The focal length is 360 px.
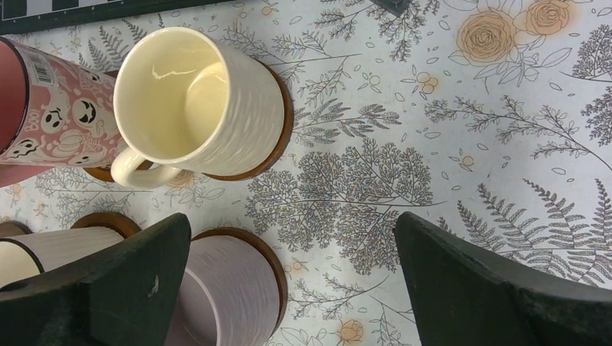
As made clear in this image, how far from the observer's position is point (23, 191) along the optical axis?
0.391 m

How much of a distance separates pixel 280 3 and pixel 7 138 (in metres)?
0.232

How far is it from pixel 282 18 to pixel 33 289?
0.960ft

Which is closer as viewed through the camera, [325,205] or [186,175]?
[325,205]

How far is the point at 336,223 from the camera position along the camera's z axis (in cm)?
29.7

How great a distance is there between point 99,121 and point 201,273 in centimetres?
15.0

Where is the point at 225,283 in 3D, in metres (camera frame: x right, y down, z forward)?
(-0.052, 0.072, 0.235)

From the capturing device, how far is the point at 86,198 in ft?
1.203

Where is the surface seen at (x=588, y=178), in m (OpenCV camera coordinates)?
(0.193, 0.003, 0.251)

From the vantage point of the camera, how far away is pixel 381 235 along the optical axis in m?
0.287

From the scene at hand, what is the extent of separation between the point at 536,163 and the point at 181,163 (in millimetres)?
245

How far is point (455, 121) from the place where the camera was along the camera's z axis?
0.902 ft

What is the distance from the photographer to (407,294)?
28.1 centimetres

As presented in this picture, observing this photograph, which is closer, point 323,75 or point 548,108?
point 548,108

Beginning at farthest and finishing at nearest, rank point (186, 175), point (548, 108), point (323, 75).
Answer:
1. point (186, 175)
2. point (323, 75)
3. point (548, 108)

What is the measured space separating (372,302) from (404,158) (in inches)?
4.58

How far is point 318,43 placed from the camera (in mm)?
305

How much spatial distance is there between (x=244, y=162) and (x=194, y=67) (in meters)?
0.088

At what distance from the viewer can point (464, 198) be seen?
27.2 centimetres

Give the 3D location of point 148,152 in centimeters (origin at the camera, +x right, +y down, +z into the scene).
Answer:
(-10.6, -1.4, 24.1)

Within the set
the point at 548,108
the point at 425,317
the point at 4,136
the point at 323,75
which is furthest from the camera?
the point at 323,75

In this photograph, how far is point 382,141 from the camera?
28.9cm

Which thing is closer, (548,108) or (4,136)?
(4,136)
